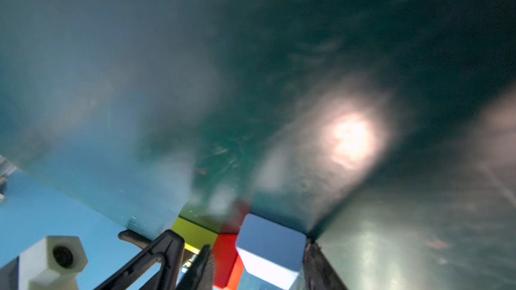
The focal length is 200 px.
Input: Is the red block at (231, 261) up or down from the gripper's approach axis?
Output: Down
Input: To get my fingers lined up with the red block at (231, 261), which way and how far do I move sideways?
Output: Left by 1.9 centimeters
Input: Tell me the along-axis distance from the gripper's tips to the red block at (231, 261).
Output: ~2.5 centimeters
